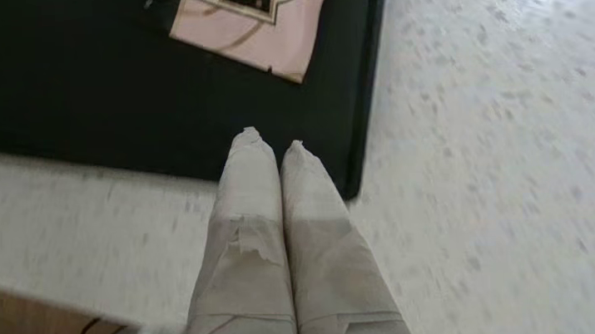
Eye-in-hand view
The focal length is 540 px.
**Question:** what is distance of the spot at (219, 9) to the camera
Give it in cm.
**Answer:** Its depth is about 24.0 cm.

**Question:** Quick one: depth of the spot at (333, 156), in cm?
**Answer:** Roughly 23.7 cm.

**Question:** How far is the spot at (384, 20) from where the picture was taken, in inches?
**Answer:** 9.3 in, roughly.

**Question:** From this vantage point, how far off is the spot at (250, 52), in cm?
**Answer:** Somewhere near 23.8 cm.

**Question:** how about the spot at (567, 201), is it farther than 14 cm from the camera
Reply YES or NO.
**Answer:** YES.

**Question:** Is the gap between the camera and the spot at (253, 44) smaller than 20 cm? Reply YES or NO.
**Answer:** NO.

